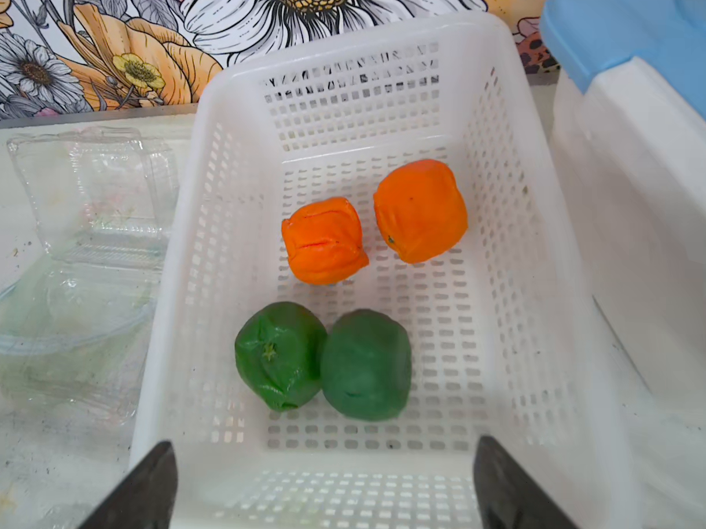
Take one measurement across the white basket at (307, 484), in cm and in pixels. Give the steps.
True size ≈ 26.8 cm
Edges: (161, 291), (586, 286)
Size in pixels = √((586 - 161)² + (291 - 286)²) = 425 px
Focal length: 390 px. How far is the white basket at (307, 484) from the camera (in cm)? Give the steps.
Depth = focal length × true size / size in pixels = 390 × 26.8 / 425 = 24.6 cm
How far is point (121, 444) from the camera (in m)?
0.348
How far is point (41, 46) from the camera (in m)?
0.501
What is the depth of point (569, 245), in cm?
21.9
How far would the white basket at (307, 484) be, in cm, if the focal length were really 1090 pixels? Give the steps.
Depth = focal length × true size / size in pixels = 1090 × 26.8 / 425 = 68.7 cm
